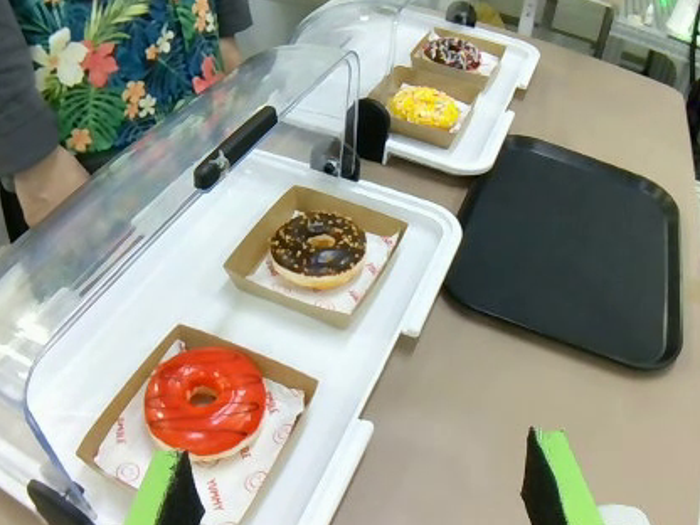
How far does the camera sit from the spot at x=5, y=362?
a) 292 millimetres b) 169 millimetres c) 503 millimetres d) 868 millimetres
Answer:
a) 292 millimetres
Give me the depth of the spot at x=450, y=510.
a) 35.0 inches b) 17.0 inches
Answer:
b) 17.0 inches
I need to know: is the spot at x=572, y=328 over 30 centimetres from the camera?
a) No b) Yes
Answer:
b) Yes
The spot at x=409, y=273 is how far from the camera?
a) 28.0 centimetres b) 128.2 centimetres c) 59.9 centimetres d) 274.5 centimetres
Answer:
c) 59.9 centimetres
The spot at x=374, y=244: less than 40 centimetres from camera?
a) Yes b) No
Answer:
b) No
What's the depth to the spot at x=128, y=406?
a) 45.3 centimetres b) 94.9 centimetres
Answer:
a) 45.3 centimetres
